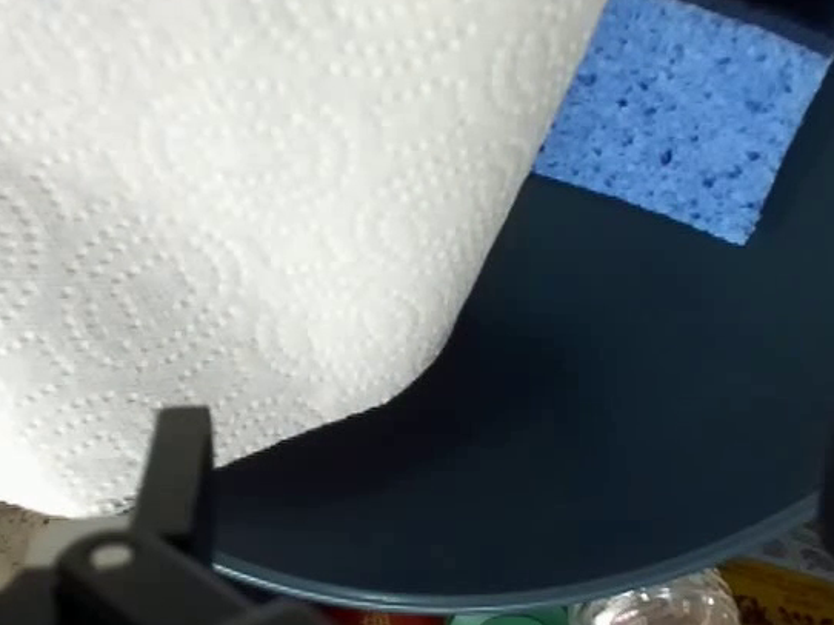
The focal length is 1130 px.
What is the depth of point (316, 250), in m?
0.25
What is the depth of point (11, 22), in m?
0.20
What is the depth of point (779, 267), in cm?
34.7
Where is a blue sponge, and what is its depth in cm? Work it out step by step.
Location: (694, 86)
Endpoints: (646, 208), (723, 5)
Apparent size = sqrt((723 - 646)^2 + (208 - 5)^2) = 217 px
Real size ≈ 6.1 cm
Distance = focal length * real size / apparent size = 1130 * 6.1 / 217 = 31.8 cm
